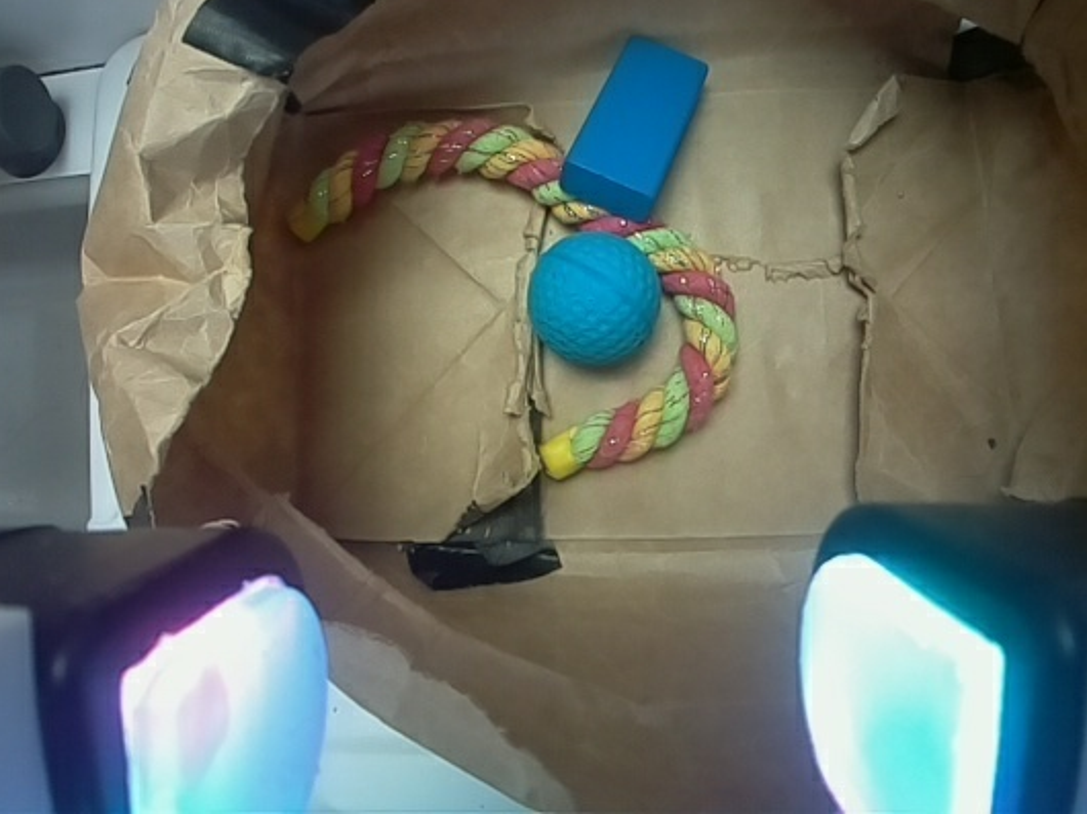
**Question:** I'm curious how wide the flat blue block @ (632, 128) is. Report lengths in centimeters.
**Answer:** 3.0 centimeters

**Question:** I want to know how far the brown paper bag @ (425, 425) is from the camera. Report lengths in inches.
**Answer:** 9.1 inches

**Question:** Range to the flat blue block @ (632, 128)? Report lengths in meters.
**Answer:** 0.211 meters

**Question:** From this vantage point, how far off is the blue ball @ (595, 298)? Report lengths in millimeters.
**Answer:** 191 millimeters

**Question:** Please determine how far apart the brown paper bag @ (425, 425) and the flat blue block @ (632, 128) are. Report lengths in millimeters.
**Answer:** 119 millimeters

